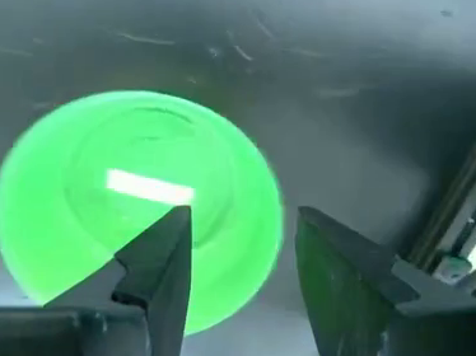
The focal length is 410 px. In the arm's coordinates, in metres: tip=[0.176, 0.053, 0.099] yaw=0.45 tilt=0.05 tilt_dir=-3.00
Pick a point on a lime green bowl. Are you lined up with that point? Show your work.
Lime green bowl: pixel (133, 153)
Spot straight below the gripper: (228, 126)
Error right in the image ≈ -0.047 m
Error up in the image ≈ -0.015 m
Image right, in the arm's axes = (cos(yaw), sin(yaw)) = (cos(0.45), sin(0.45)) = (0.900, 0.435)
Image up, in the arm's axes = (-sin(yaw), cos(yaw)) = (-0.435, 0.900)
Move = error right × image right + error up × image up = -0.047 × (0.900, 0.435) + (-0.015) × (-0.435, 0.900) = (-0.036, -0.034) m
Target = tip + move = (0.176, 0.053) + (-0.036, -0.034) = (0.140, 0.019) m
Length of the move = √((-0.036)² + (-0.034)²) = 0.050 m
Lined up (within 0.02 m)? 0.050 ≥ 0.02, so no
